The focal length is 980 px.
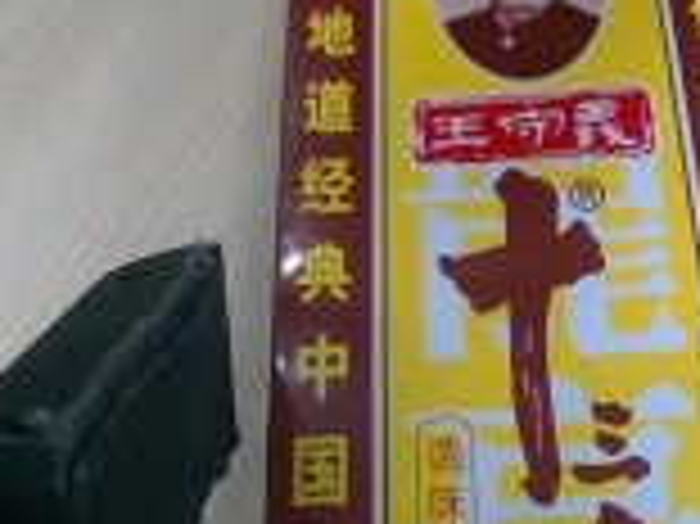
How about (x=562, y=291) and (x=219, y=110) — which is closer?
(x=562, y=291)

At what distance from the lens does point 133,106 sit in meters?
0.15

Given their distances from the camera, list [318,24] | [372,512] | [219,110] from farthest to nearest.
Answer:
[219,110], [318,24], [372,512]

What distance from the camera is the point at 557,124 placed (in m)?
0.11

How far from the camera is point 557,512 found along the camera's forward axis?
95 millimetres

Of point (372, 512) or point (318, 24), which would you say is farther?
point (318, 24)

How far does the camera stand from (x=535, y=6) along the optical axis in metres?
0.12

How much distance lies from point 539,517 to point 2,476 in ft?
0.17

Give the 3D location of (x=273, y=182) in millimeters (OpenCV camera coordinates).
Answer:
(-10, -11, 142)

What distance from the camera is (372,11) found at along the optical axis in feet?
0.40

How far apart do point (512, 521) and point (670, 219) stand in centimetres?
3.8

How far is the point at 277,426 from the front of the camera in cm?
10.2

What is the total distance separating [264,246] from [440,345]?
1.66 inches

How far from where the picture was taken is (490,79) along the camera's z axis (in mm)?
116

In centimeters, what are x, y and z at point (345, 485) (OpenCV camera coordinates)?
(0.0, 2.2, 9.9)

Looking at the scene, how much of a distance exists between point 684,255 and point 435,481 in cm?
3.6

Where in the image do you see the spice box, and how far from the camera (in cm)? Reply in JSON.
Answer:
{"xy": [557, 313], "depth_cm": 10.3}

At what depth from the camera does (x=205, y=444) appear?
0.10 metres
